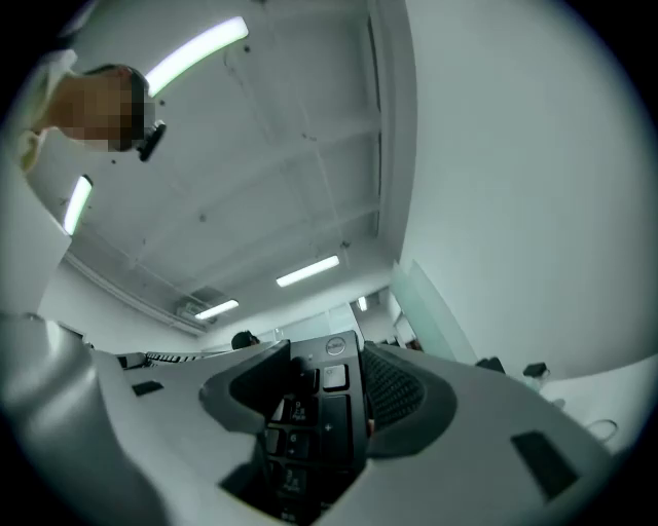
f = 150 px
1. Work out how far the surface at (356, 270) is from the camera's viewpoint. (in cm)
331.8 centimetres
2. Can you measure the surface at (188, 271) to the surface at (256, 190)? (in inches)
93.4 inches
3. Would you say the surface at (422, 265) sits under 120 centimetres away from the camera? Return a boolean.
false
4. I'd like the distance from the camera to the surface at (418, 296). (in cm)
201.5 centimetres
